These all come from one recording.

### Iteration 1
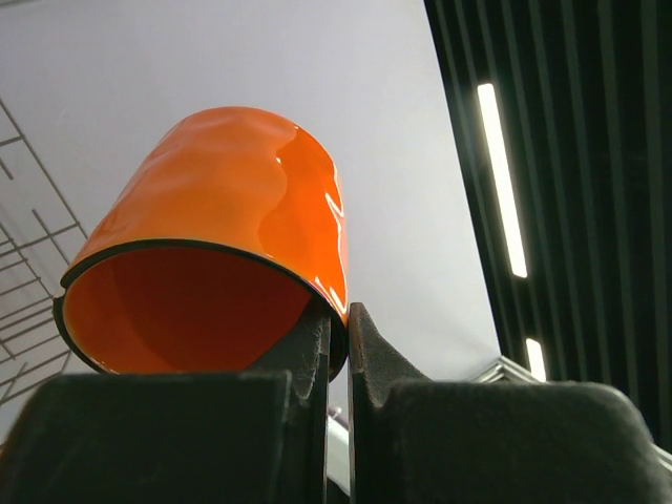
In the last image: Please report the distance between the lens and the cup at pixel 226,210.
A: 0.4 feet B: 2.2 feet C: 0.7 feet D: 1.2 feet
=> A
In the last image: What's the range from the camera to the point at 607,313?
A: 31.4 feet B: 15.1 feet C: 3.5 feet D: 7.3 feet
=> D

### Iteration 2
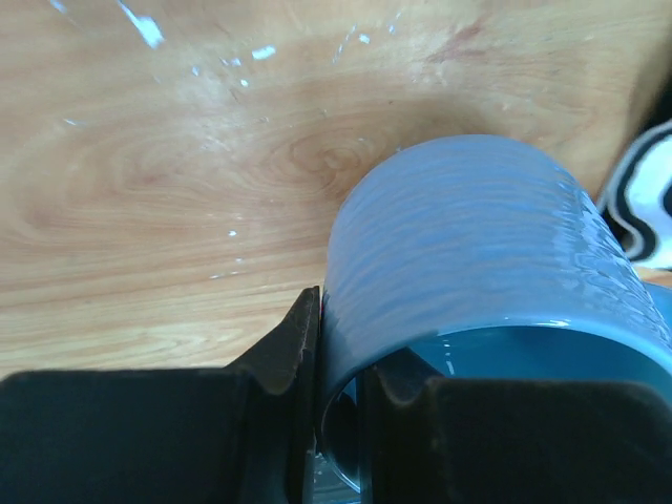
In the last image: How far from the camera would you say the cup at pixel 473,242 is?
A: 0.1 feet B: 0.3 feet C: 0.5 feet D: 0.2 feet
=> B
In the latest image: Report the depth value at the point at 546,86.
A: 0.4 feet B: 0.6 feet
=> B
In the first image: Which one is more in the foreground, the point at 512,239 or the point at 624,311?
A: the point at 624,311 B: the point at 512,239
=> A
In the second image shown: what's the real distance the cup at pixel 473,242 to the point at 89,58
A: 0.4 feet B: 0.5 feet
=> B
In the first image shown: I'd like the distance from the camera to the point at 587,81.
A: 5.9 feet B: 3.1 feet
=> A
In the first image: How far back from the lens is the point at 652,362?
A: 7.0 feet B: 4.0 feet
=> A
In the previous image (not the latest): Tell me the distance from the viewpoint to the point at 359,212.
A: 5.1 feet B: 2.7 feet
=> B
